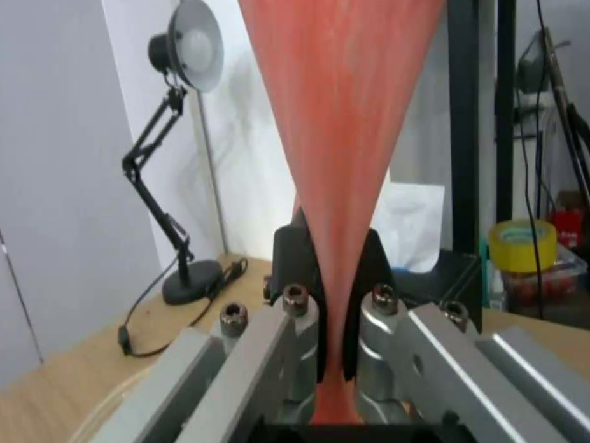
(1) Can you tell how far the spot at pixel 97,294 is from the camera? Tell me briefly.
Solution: About 102.6 cm.
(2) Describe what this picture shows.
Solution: A gripper with metal and black parts pinches a stretched reddish-pink material above a wooden table, with a desk lamp, a roll of yellow tape and other items in the background.
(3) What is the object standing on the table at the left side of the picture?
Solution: A desk lamp with a jointed arm
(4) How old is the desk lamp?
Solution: I can't tell the lamp's age from the photo.
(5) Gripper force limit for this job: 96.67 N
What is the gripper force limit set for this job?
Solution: 96.67 N
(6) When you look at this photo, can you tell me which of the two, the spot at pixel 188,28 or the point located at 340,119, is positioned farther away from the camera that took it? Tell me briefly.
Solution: The spot at pixel 188,28 sits farther back.
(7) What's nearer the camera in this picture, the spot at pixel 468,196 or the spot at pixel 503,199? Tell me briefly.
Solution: The nearer one is the spot at pixel 468,196.
